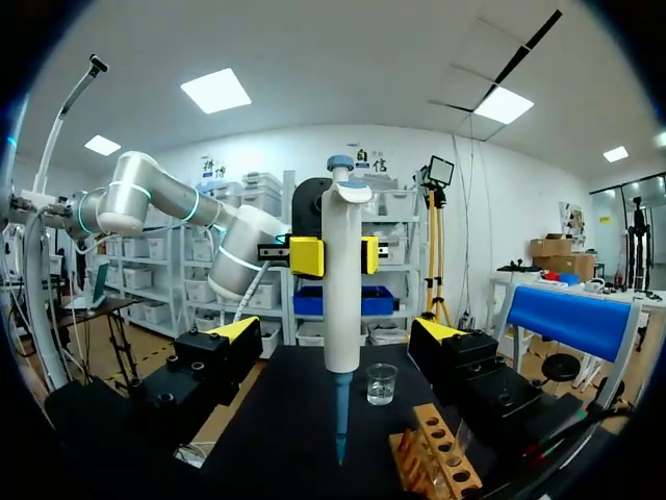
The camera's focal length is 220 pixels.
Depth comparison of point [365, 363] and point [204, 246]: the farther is point [204, 246].
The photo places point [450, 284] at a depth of 2.35 meters.
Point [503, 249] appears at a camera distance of 2.38 meters.
